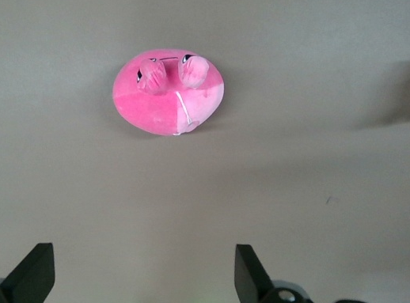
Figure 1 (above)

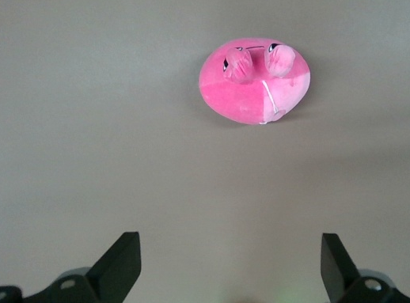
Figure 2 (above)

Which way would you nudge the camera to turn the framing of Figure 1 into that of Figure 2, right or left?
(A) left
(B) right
(A) left
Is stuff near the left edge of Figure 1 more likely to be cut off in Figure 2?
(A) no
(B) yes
(A) no
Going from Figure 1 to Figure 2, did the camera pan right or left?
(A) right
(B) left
(B) left
